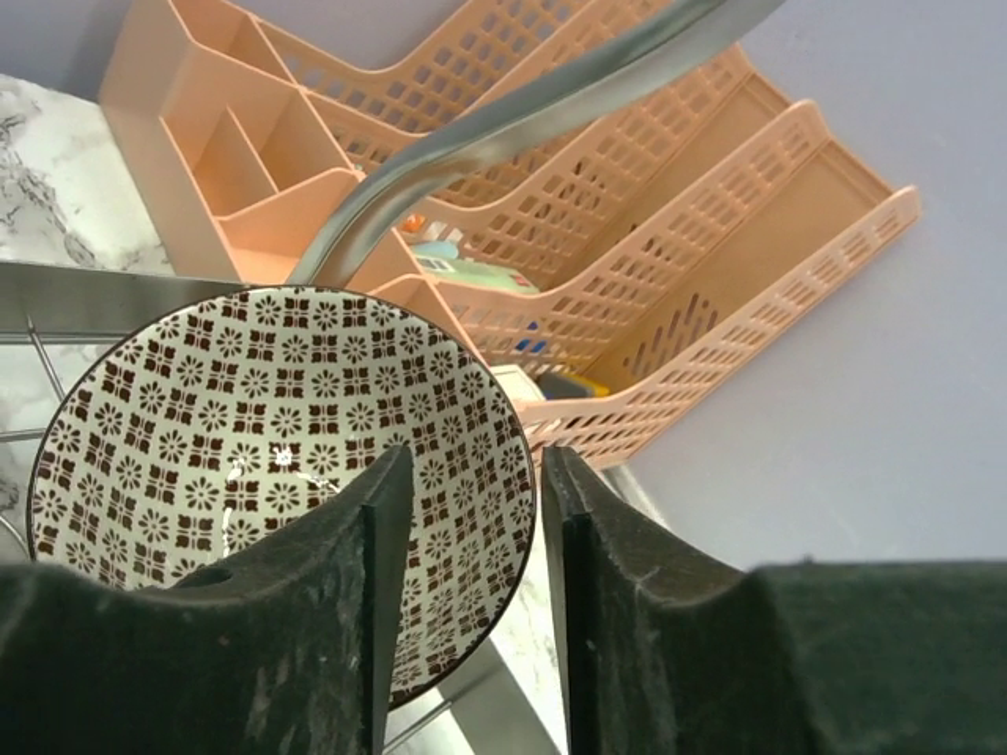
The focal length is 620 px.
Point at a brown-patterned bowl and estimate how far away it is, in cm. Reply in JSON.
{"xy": [249, 401], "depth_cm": 18.7}
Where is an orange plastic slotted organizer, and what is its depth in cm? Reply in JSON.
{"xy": [677, 228], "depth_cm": 41.1}
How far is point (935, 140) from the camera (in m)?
0.40
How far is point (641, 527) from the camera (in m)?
0.09
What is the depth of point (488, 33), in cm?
50.7
